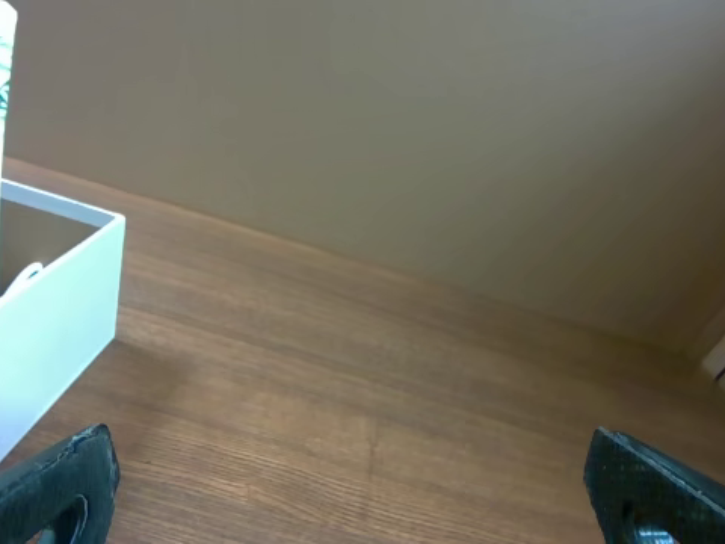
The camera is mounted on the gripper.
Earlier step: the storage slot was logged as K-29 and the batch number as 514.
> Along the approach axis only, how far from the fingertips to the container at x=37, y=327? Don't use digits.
Fourteen centimetres.
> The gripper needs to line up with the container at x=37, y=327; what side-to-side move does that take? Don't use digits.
Left seventeen centimetres.
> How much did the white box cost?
Can't tell from the photo
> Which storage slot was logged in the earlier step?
The storage slot was logged as K-29.
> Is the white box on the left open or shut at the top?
Open
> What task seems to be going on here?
The gripper may be working near a white box on a wooden surface, but the exact task isn't clear.
